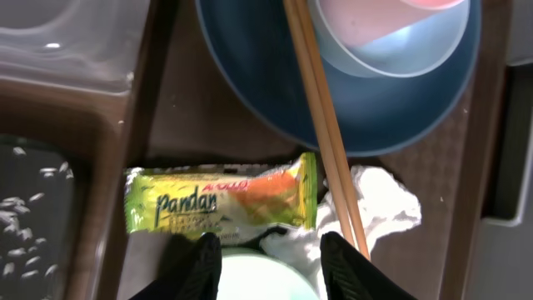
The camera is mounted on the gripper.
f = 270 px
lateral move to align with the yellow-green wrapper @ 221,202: 33 mm left
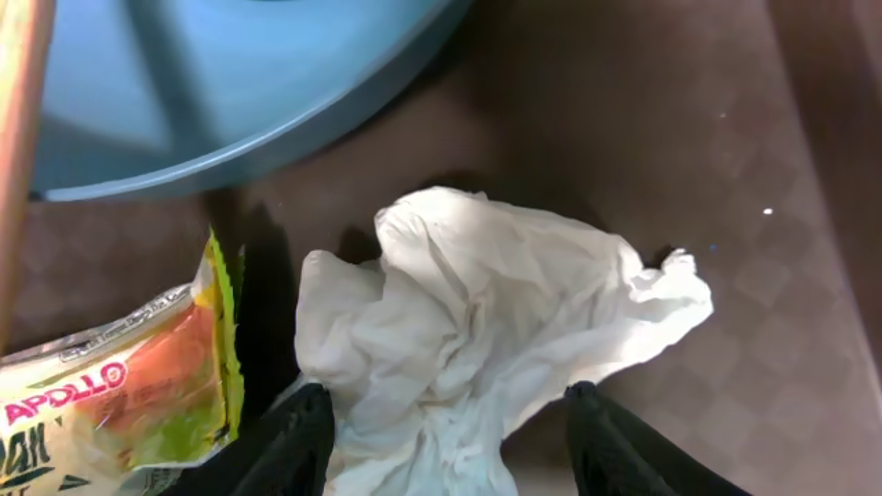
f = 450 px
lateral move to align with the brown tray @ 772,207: 89 mm right
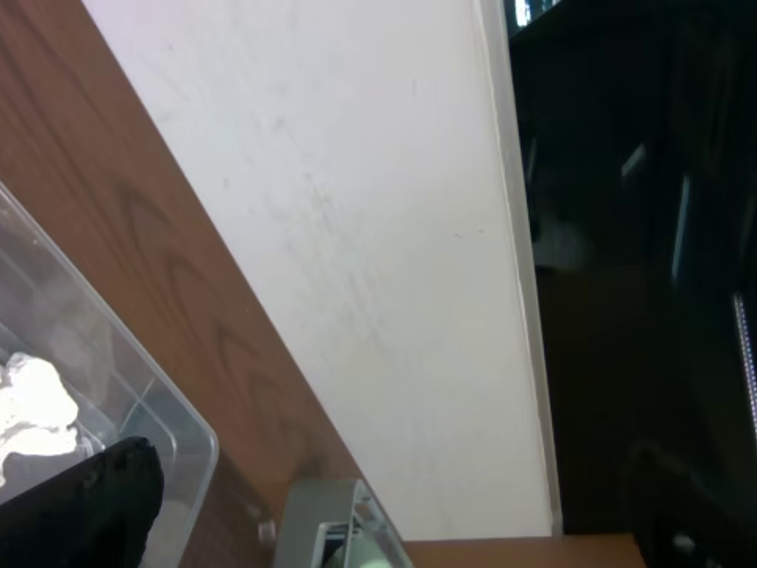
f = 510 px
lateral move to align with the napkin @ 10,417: 242 mm left
